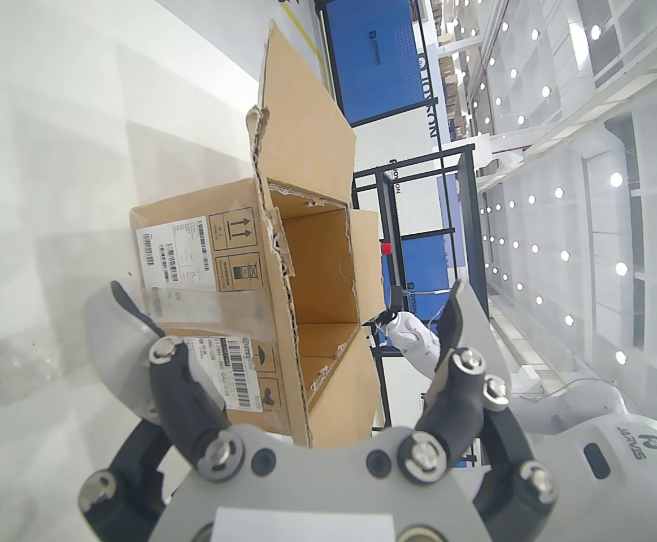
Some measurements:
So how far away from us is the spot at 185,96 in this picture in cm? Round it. 35 cm.
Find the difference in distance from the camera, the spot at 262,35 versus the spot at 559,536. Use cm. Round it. 155 cm.
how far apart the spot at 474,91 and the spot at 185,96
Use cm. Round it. 644 cm.
